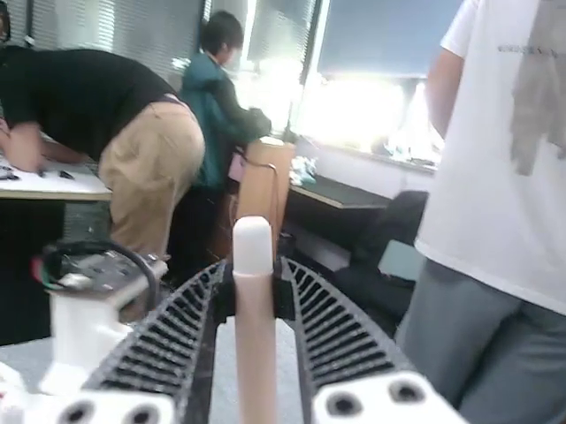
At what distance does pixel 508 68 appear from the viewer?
597 mm

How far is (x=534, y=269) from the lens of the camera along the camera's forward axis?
60.4cm

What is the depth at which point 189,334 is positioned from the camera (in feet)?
0.314

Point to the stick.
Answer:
[255,354]

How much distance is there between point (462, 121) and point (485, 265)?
0.791 ft

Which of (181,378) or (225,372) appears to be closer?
(181,378)

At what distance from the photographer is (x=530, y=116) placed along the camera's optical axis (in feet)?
1.910

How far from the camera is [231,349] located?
65.5cm

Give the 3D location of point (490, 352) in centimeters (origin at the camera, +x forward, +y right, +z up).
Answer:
(69.2, 36.5, -25.1)

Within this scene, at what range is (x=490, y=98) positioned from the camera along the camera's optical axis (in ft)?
2.047

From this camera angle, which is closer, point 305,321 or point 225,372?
point 305,321

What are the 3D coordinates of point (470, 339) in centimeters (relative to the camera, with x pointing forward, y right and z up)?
(68.9, 32.8, -22.7)

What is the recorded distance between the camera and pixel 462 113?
67.7 centimetres

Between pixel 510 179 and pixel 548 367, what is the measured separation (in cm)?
29.9

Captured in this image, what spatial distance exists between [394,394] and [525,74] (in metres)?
0.645

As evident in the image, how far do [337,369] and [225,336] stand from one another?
0.636 metres

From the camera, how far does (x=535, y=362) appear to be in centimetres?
63.3

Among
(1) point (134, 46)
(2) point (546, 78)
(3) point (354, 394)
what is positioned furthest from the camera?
(1) point (134, 46)
